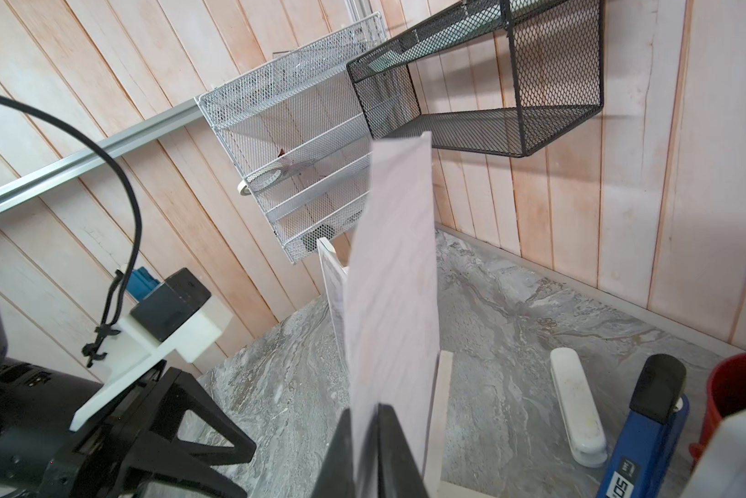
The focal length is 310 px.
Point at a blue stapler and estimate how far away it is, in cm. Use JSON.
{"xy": [637, 447], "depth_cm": 26.2}
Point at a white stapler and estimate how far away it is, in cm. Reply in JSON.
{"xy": [575, 407], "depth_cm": 30.9}
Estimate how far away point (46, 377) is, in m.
0.185
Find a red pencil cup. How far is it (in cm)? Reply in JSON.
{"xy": [732, 392], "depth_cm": 23.1}
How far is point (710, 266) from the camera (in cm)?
33.6
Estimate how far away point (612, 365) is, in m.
0.359
